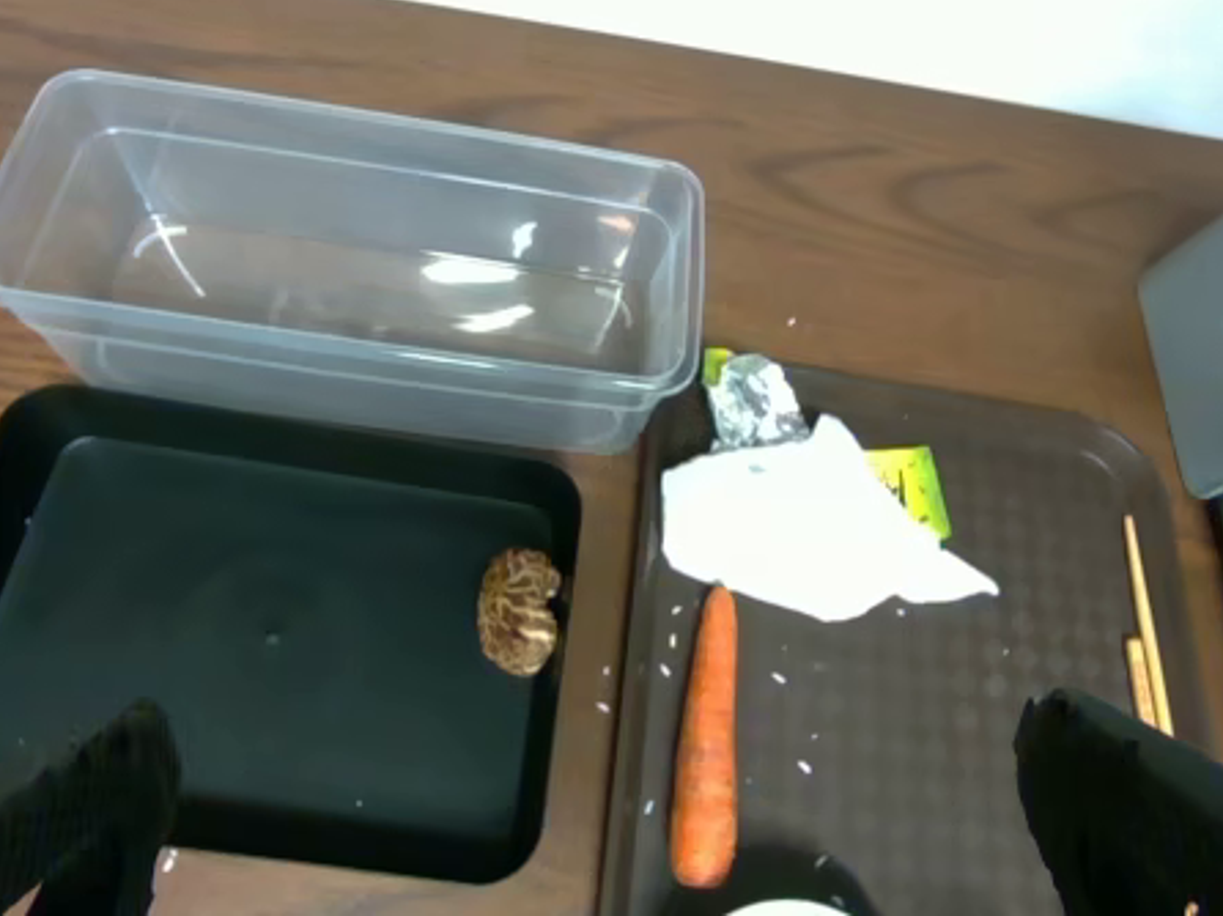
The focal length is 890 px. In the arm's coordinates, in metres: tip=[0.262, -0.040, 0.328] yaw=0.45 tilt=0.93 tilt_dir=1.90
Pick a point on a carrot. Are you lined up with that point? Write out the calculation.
Carrot: pixel (700, 824)
Where the gripper would land if lowered vertically: (474, 835)
Error right in the image ≈ 0.096 m
Error up in the image ≈ 0.005 m
Image right, in the arm's axes = (cos(yaw), sin(yaw)) = (cos(0.45), sin(0.45)) = (0.900, 0.435)
Image up, in the arm's axes = (-sin(yaw), cos(yaw)) = (-0.435, 0.900)
Move = error right × image right + error up × image up = 0.096 × (0.900, 0.435) + 0.005 × (-0.435, 0.900) = (0.084, 0.046) m
New position = tip + move = (0.262, -0.040) + (0.084, 0.046) = (0.346, 0.006) m
Length of the move = √(0.084² + 0.046²) = 0.096 m
Lined up (within 0.02 m)? 0.096 ≥ 0.02, so no
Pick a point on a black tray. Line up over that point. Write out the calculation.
Black tray: pixel (215, 560)
Where the gripper would land if lowered vertically: (474, 835)
Error right in the image ≈ -0.131 m
Error up in the image ≈ 0.119 m
Image right, in the arm's axes = (cos(yaw), sin(yaw)) = (cos(0.45), sin(0.45)) = (0.900, 0.435)
Image up, in the arm's axes = (-sin(yaw), cos(yaw)) = (-0.435, 0.900)
Move = error right × image right + error up × image up = -0.131 × (0.900, 0.435) + 0.119 × (-0.435, 0.900) = (-0.170, 0.050) m
New position = tip + move = (0.262, -0.040) + (-0.170, 0.050) = (0.092, 0.010) m
Length of the move = √((-0.170)² + 0.050²) = 0.177 m
Already lined up (within 0.02 m)? 0.177 ≥ 0.02, so no
